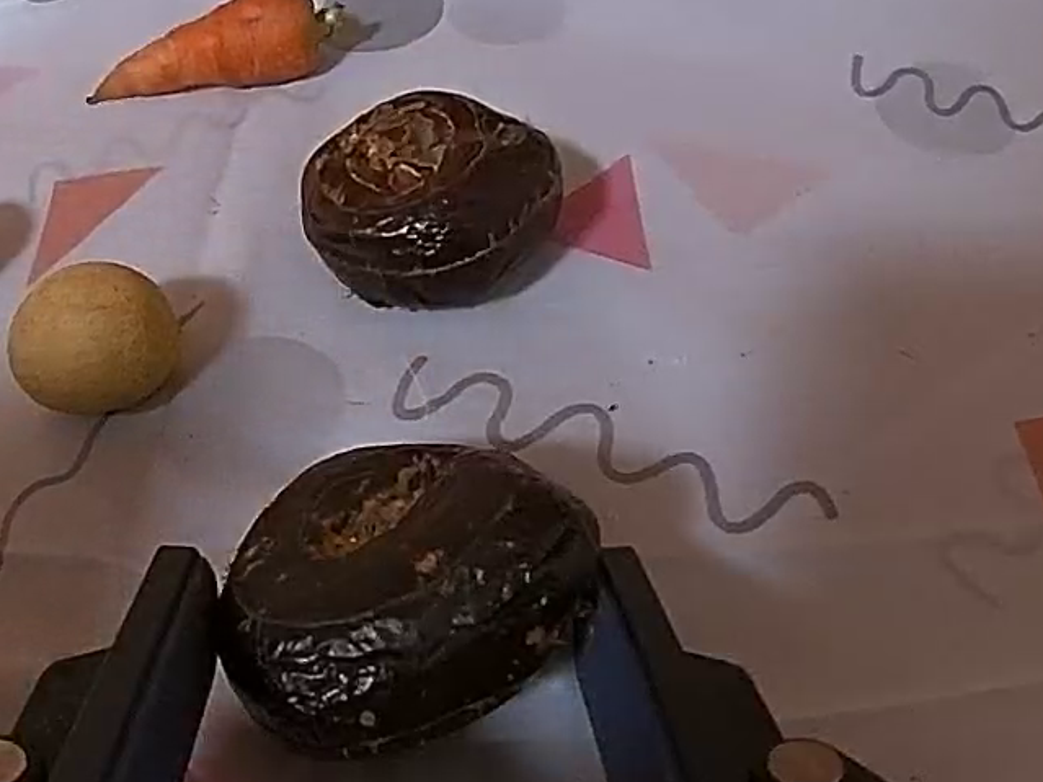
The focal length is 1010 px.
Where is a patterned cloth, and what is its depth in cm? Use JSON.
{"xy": [986, 175], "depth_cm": 16.5}
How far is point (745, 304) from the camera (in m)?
0.16
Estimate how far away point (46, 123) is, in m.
0.23
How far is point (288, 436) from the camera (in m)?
0.15
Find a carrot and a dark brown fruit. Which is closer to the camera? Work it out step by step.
Carrot: at (224, 43), depth ≈ 21.3 cm
Dark brown fruit: at (410, 598), depth ≈ 10.3 cm
Comparison: 10.3 < 21.3
Closer to the camera: dark brown fruit
